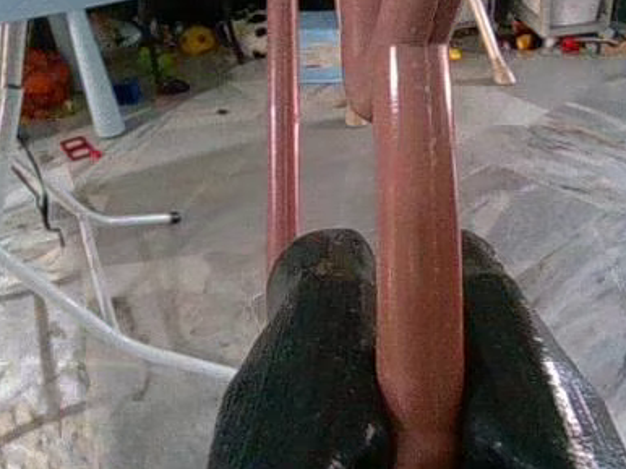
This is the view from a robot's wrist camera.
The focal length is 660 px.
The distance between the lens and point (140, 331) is 1.25 metres.
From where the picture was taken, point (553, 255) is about 1.32 metres away.
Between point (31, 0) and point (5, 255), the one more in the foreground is point (31, 0).
